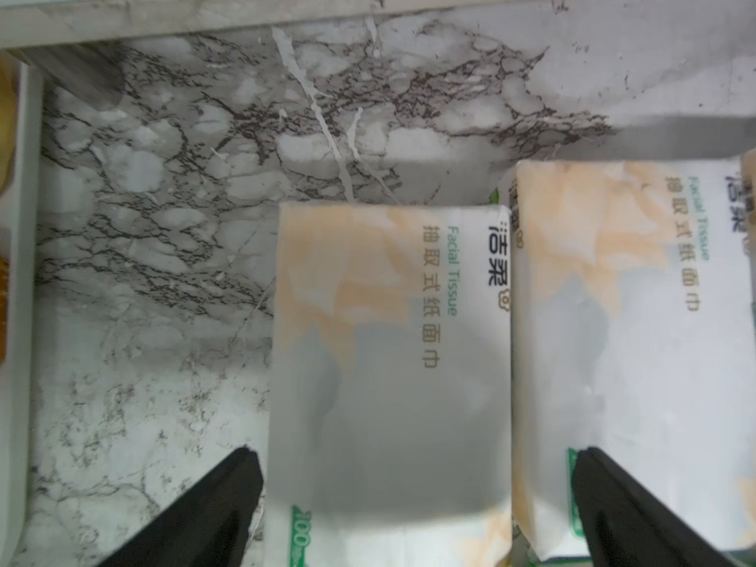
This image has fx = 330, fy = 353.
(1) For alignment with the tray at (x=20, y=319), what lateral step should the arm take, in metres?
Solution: left 0.175
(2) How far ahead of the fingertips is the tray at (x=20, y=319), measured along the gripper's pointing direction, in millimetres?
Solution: 63
